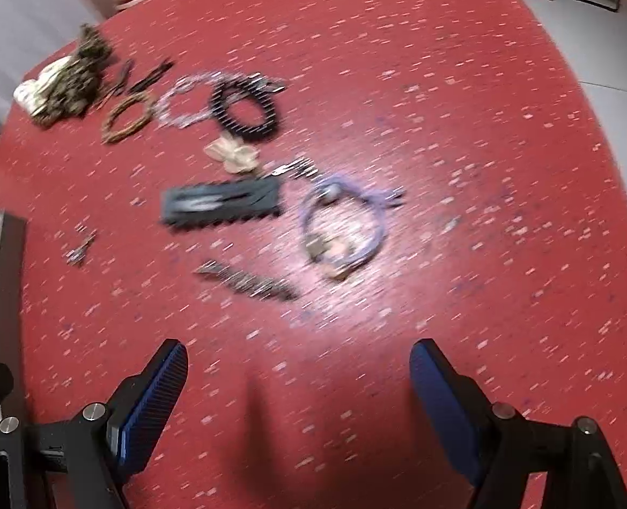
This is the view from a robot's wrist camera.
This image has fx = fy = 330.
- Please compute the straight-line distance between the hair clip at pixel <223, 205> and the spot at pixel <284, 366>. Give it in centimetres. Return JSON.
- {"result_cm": 10.4}
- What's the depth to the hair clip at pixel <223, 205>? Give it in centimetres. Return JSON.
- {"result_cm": 19.9}
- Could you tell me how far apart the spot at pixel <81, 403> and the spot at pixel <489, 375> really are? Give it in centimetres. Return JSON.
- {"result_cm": 28.5}
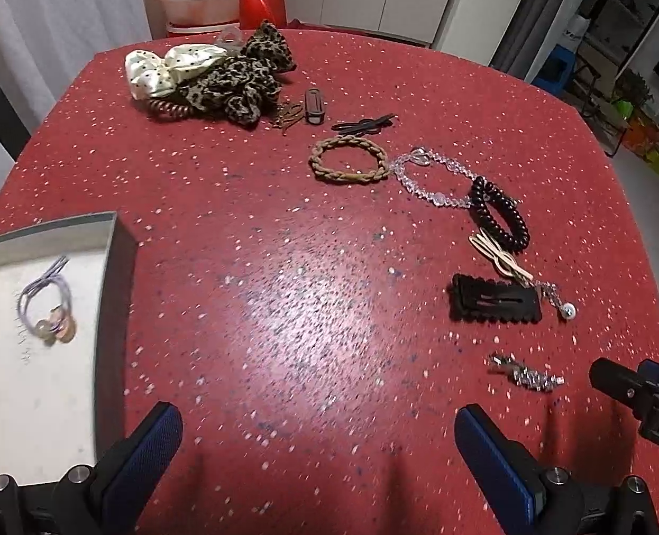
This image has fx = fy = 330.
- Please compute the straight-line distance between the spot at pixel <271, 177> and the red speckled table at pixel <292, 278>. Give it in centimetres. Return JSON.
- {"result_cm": 8.0}
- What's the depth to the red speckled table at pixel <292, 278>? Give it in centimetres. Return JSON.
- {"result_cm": 19.4}
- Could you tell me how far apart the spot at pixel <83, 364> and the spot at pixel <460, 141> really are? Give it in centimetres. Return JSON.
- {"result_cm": 34.5}
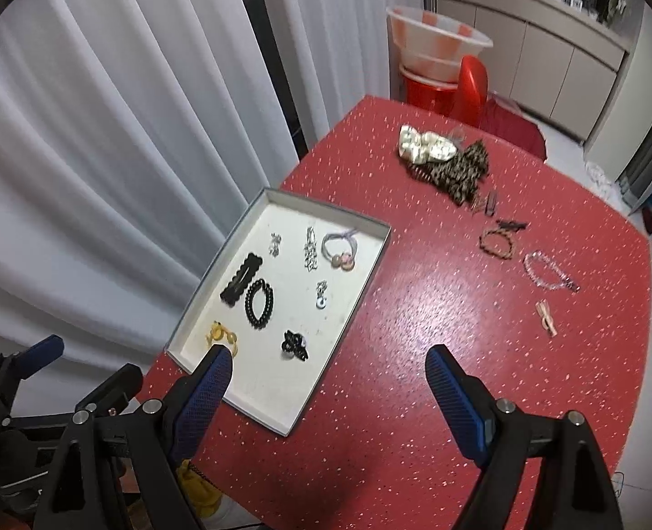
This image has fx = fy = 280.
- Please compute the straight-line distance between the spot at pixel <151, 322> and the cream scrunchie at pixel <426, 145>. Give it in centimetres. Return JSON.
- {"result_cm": 67.4}
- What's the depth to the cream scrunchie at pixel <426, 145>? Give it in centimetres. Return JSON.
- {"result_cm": 41.4}
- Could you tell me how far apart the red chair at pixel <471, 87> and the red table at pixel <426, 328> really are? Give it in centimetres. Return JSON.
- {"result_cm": 74.5}
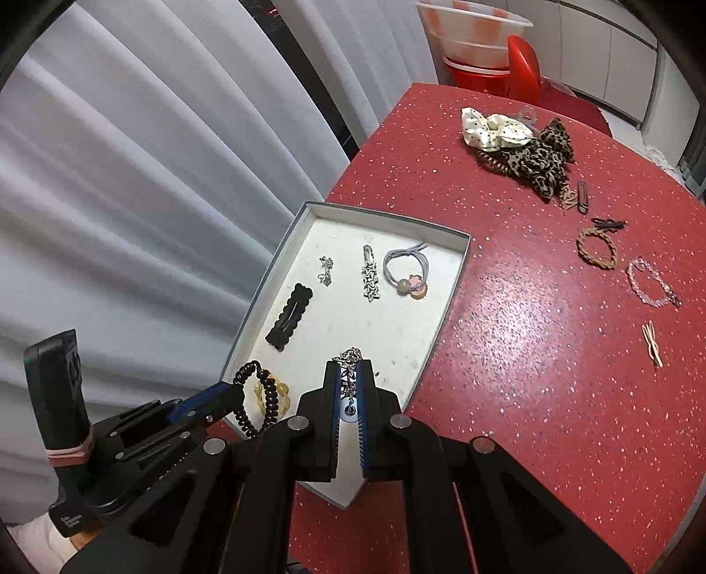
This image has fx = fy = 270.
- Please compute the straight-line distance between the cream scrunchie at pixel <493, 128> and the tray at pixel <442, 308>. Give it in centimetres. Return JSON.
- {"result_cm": 25.3}
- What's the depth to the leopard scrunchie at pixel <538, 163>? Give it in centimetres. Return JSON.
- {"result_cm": 22.7}
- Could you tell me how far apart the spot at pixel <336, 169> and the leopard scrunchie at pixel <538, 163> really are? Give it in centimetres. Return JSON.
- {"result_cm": 44.9}
